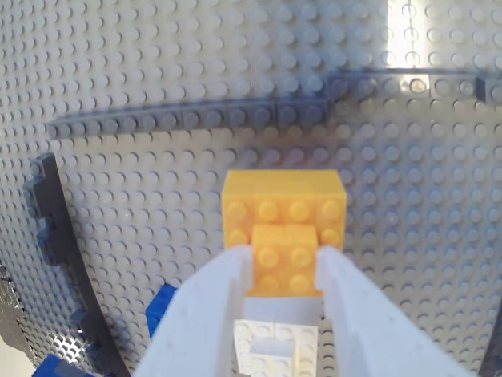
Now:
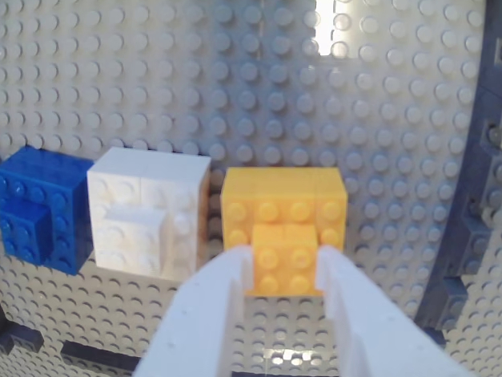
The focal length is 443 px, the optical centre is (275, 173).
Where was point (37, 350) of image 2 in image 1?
out of view
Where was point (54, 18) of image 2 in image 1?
[178, 194]
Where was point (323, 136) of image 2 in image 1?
[404, 278]
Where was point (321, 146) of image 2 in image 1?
[403, 283]
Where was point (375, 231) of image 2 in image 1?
[443, 331]
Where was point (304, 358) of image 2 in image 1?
out of view
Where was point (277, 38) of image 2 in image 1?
[367, 215]
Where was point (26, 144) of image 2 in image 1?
[165, 284]
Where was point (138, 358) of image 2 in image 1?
out of view
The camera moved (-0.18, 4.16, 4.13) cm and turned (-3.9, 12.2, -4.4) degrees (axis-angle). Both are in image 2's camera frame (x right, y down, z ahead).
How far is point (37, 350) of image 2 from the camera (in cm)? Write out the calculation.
Same point in image 1: out of view, so can't triangulate
Depth ≈ 16.6 cm
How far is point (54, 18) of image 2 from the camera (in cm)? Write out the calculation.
Same point in image 1: (178, 194)
Lens distortion: too large to triangulate
Depth ≈ 11.1 cm
